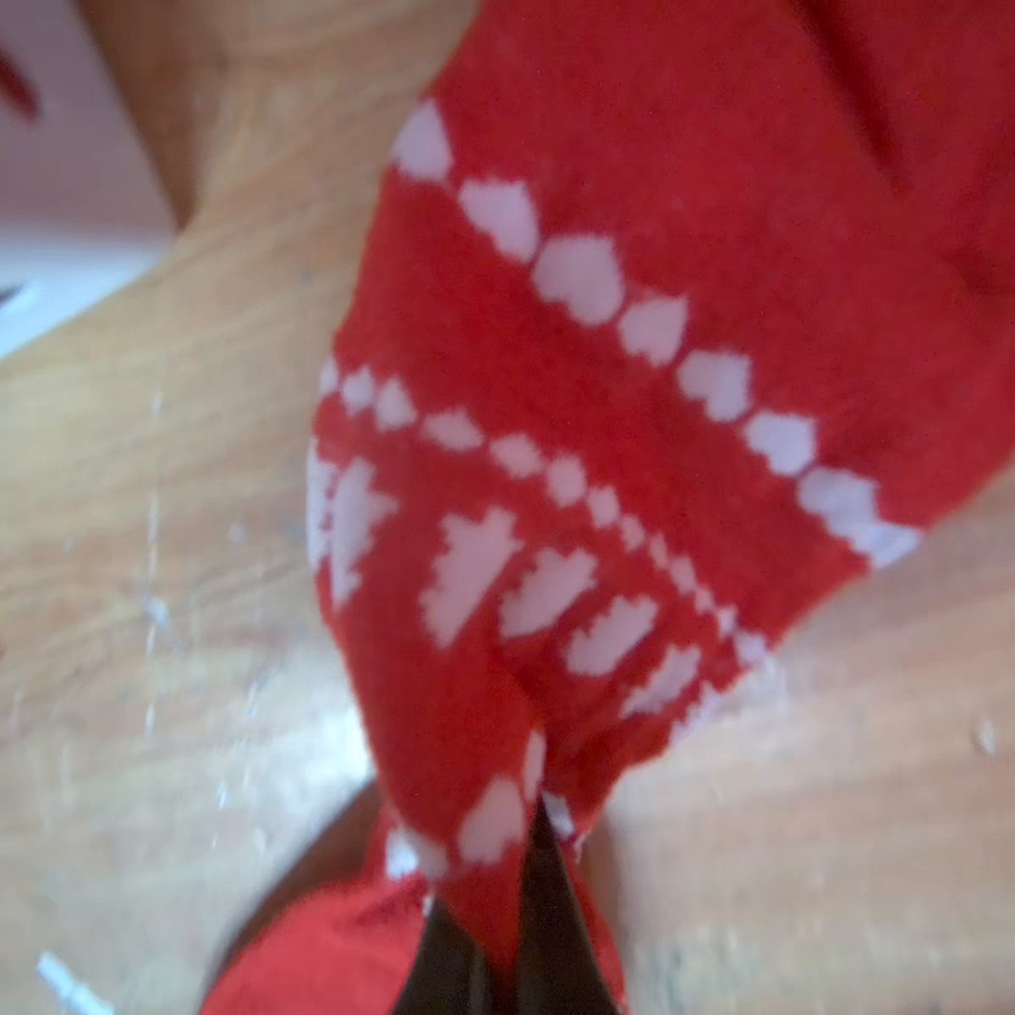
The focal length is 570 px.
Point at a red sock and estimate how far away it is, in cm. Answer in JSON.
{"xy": [694, 361], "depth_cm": 7.6}
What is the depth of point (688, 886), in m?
0.109
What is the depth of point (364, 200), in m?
0.080
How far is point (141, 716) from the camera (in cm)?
11.0
